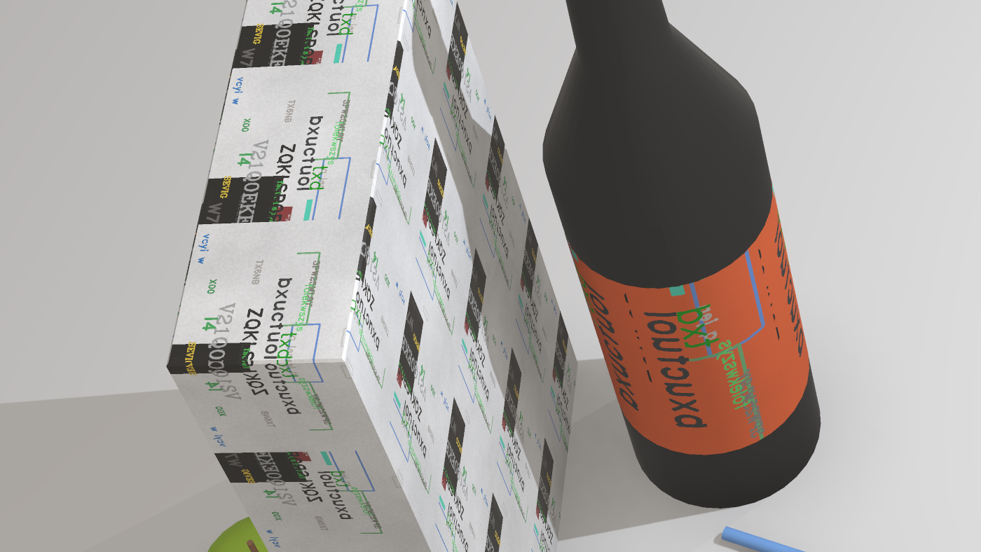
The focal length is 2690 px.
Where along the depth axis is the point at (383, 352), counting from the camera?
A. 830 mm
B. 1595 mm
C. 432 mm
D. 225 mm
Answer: A
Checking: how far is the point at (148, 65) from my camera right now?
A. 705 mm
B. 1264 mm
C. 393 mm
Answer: B
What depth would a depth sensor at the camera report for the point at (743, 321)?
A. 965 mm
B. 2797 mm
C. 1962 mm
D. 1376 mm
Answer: A
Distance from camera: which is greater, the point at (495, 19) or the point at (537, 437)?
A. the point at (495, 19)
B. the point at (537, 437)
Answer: A
